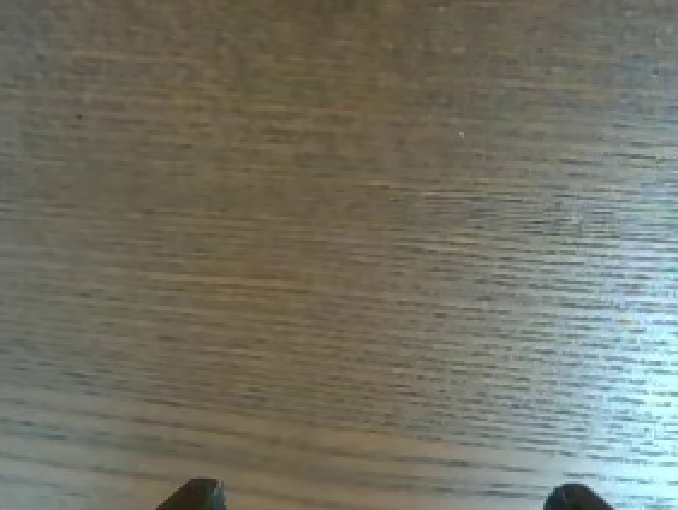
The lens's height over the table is 13.1 cm.
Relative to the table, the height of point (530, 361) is 0.0 cm.
